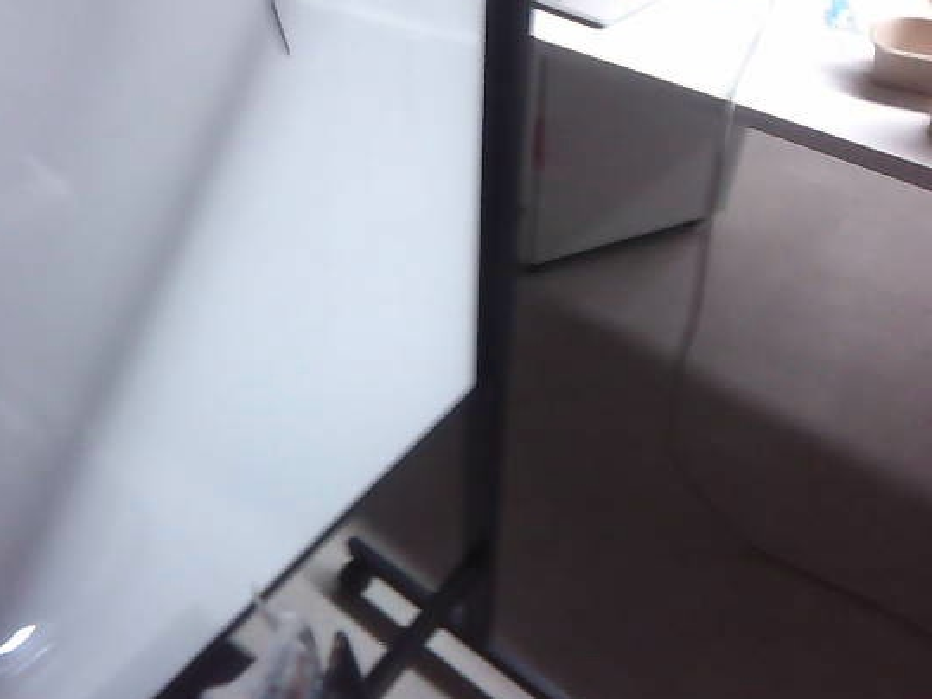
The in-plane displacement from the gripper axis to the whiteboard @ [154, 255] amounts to 11 centimeters left and 7 centimeters down.
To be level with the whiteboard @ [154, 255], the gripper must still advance 29 centimeters.
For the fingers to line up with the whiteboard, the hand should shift 11 centimeters left.
